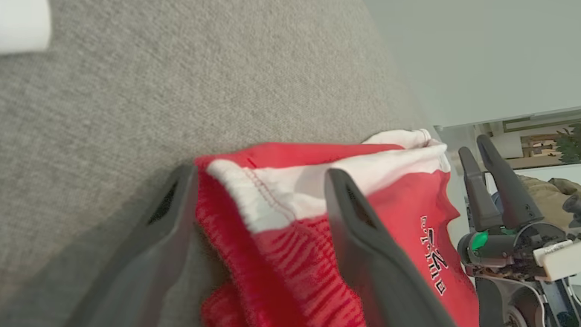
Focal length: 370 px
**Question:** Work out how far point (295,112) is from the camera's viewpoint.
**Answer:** 15.6 cm

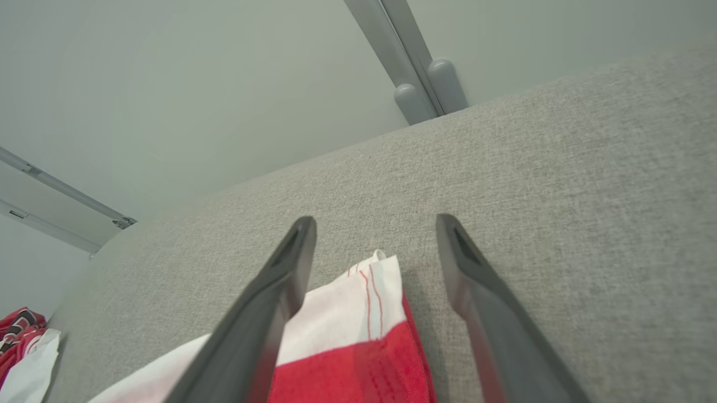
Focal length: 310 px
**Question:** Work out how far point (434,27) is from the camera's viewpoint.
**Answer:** 40.9 cm

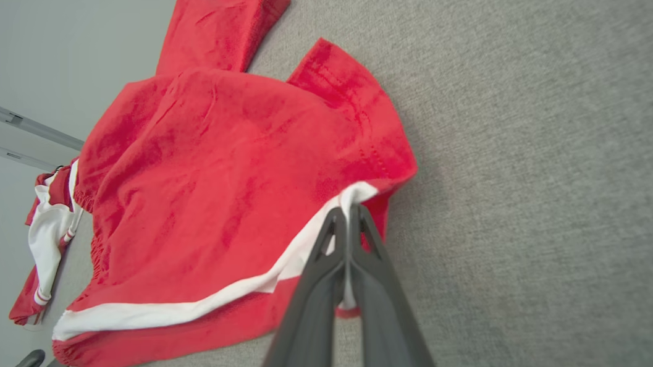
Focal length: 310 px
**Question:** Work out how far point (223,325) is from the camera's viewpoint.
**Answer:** 16.8 cm

